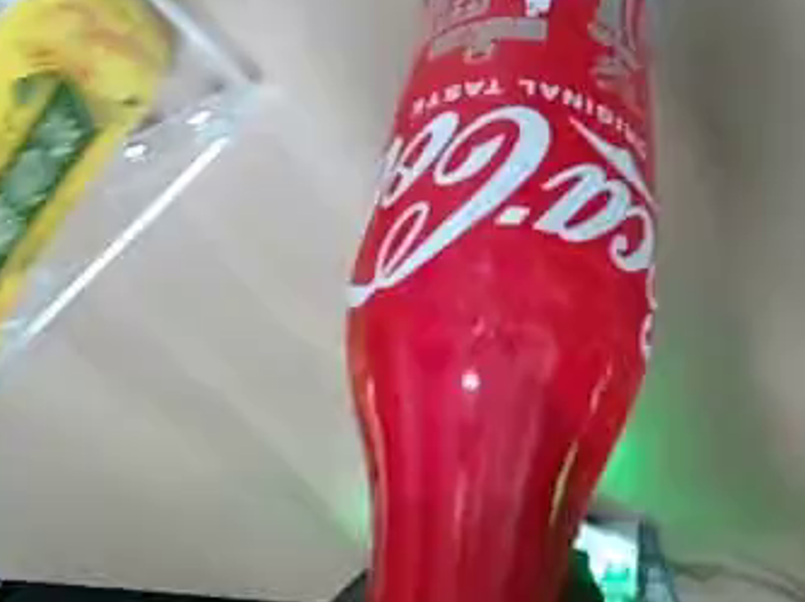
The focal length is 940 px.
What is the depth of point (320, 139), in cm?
39.2
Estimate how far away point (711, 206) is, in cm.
38.6
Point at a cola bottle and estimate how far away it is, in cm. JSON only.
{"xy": [504, 305], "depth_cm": 13.6}
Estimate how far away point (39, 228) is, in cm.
28.3
